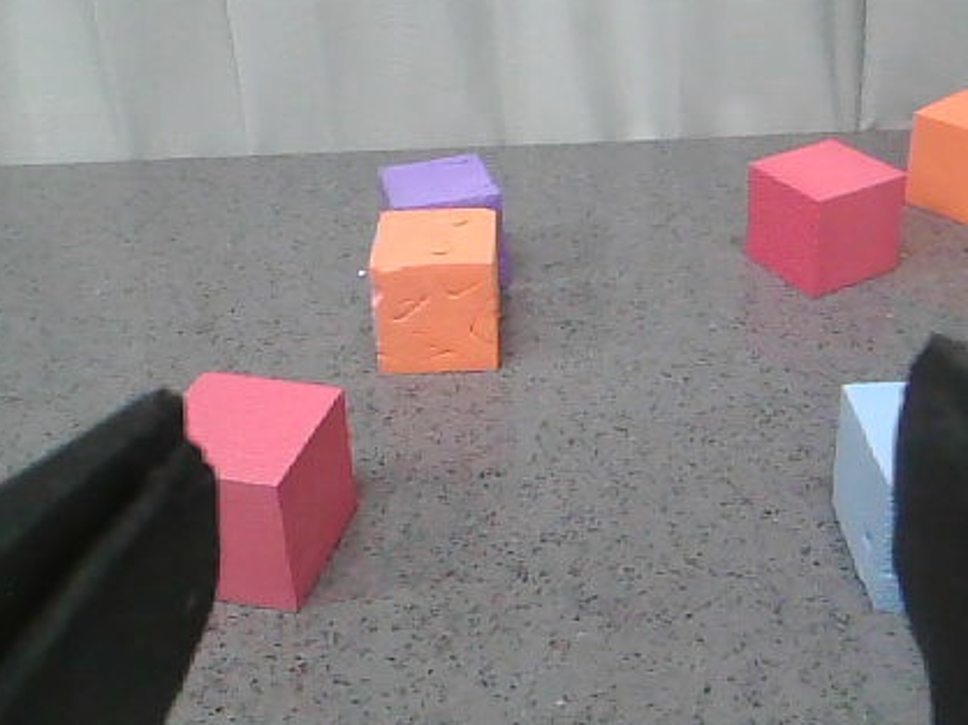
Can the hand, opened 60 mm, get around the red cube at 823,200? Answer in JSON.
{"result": false}

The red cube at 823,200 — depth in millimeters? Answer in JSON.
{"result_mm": 596}

